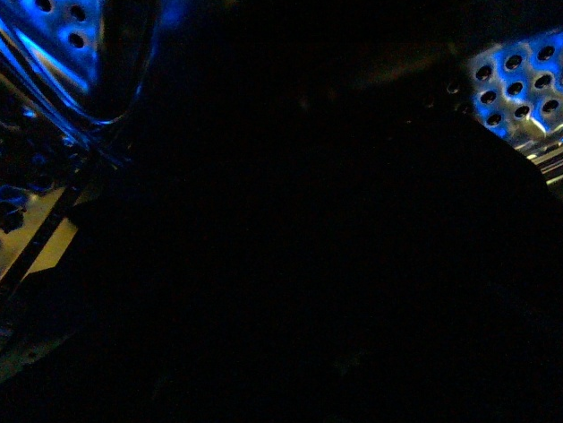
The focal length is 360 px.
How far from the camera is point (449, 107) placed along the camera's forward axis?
25.0 cm

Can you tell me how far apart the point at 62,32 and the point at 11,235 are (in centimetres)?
13.4

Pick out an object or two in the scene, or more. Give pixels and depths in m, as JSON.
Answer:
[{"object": "perforated steel drum", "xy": [520, 84], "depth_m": 0.238}]

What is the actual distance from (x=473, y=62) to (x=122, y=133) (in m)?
0.25

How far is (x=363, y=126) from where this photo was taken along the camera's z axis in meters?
0.26

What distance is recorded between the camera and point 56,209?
9.86 inches

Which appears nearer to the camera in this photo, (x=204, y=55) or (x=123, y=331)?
(x=123, y=331)

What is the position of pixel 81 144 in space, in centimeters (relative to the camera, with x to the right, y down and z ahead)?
(-14.9, -5.0, 26.5)

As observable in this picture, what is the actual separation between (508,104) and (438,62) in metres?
0.07

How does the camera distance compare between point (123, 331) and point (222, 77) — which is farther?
point (222, 77)

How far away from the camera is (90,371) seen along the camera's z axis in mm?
65

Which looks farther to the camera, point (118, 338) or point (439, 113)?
point (439, 113)

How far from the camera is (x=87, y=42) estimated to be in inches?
8.88

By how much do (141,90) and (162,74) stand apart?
0.02m

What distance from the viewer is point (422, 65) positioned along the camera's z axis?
228 mm

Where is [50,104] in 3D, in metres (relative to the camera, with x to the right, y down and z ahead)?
(-0.159, -0.074, 0.245)

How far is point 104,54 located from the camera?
0.759ft

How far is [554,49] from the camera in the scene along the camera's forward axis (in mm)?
222
